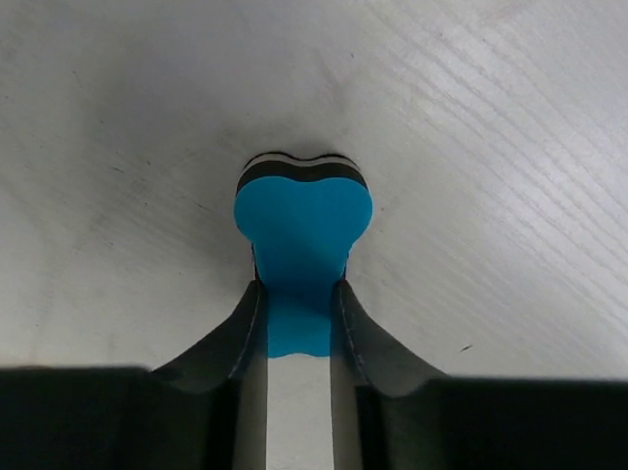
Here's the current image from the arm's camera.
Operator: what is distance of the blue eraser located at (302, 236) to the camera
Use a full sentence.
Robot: The distance from the camera to the blue eraser located at (302, 236) comes out to 133 mm.
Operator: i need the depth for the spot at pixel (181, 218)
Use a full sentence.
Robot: The spot at pixel (181, 218) is at a depth of 146 mm.
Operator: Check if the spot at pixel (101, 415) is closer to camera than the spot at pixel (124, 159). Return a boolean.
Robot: true
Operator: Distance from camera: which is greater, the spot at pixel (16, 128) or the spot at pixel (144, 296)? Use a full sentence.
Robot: Comparing how far the spot at pixel (16, 128) and the spot at pixel (144, 296) are from the camera, the farther is the spot at pixel (144, 296).
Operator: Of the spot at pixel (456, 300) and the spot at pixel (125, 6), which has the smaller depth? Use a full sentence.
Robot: In the depth comparison of the spot at pixel (456, 300) and the spot at pixel (125, 6), the closer one is the spot at pixel (125, 6).
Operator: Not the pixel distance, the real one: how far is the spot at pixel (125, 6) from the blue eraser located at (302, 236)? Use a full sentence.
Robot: The 3D distance between the spot at pixel (125, 6) and the blue eraser located at (302, 236) comes to 78 mm.
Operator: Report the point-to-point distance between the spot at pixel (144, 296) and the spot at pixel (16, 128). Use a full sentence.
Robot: The Euclidean distance from the spot at pixel (144, 296) to the spot at pixel (16, 128) measures 70 mm.
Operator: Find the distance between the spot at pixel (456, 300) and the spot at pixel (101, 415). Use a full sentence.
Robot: Between the spot at pixel (456, 300) and the spot at pixel (101, 415), the distance is 156 mm.
